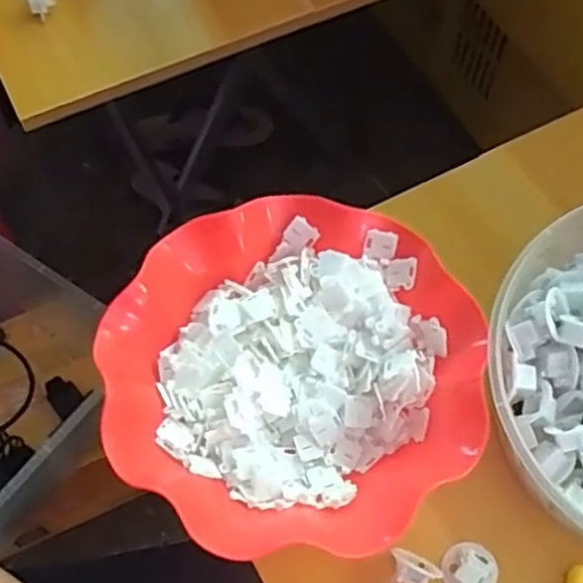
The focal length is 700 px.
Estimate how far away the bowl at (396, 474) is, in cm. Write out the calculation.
Edge pixels: (93, 358), (486, 358)
True size ≈ 24.2 cm
Size in the image = 486 − 93 = 393 px
Depth = focal length × true size ÷ size in the image = 700 × 24.2 ÷ 393 = 43.1 cm
